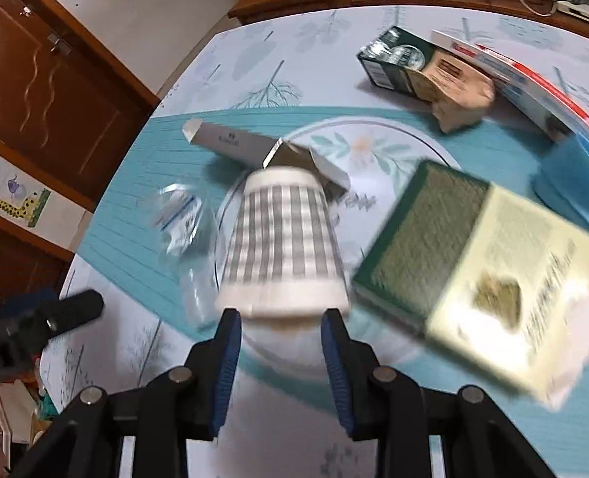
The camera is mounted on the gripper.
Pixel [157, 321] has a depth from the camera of 23.6 centimeters.
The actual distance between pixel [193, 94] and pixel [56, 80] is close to 180.5 centimeters.
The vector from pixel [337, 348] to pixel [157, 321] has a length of 19.8 centimeters.
